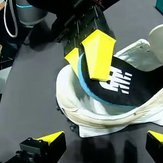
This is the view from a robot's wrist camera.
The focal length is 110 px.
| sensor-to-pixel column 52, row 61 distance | 30.3 cm |
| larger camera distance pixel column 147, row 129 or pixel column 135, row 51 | pixel column 147, row 129 |
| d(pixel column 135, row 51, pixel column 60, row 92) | 10.6 cm |
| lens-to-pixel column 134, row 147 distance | 15.4 cm |
